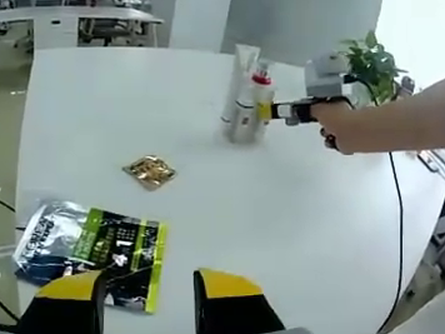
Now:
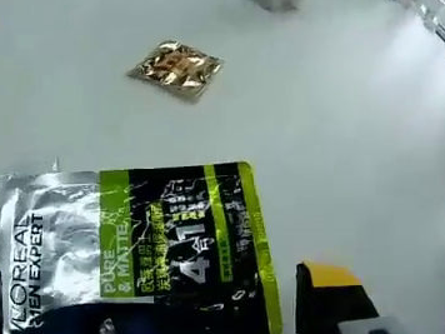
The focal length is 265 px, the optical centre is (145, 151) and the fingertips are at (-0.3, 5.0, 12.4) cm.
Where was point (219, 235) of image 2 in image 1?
[136, 249]
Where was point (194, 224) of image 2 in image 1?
[126, 241]
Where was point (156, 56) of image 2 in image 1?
[141, 162]
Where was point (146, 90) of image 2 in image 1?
[128, 179]
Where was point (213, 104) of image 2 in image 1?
[161, 196]
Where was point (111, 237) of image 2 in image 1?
[85, 234]
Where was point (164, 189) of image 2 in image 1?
[118, 223]
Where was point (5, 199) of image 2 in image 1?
[38, 206]
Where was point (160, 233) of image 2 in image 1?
[109, 240]
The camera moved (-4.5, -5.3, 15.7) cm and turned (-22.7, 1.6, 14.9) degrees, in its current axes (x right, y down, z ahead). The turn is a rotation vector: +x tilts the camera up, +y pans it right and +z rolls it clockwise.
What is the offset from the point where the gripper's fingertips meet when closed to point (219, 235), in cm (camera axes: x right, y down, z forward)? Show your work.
Same point in image 1: (136, 249)
Lens distortion: small
With the camera's turn undone = (136, 249) rotated by (22.7, -1.6, -14.9) degrees = (140, 141)
Parallax in y = 141 − 235 = -94 px
Pixels from centre = 141 − 151 = -10 px
Depth = (focal length × move down − pixels from centre × move ahead) / parallax = (265 × (-5.3) − (-10) × 15.7) / (-94) = (-1404.5 − (-157)) / (-94) = -1247.5 / (-94) = 13.3 cm
Right of the camera ≈ 3.9 cm
Down from the camera ≈ 4.4 cm
Offset = (right, down, depth) − fingertips = (3.9, 4.4, 13.3) − (-0.3, 5.0, 12.4) = (4.2, -0.6, 0.9) cm
If I closed now, would that point be between the fingertips? maybe
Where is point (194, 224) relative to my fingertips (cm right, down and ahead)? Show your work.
Same point in image 1: (126, 241)
Lens distortion: small
With the camera's turn undone = (126, 241) rotated by (22.7, -1.6, -14.9) degrees = (129, 137)
Parallax in y = 137 − 224 = -87 px
Pixels from centre = 137 − 151 = -14 px
Depth = (focal length × move down − pixels from centre × move ahead) / parallax = (265 × (-5.3) − (-14) × 15.7) / (-87) = (-1404.5 − (-219.8)) / (-87) = -1184.7 / (-87) = 13.6 cm
Right of the camera ≈ 2.6 cm
Down from the camera ≈ 3.9 cm
Offset = (right, down, depth) − fingertips = (2.6, 3.9, 13.6) − (-0.3, 5.0, 12.4) = (2.9, -1.1, 1.2) cm
If I closed now, would that point be between the fingertips? maybe
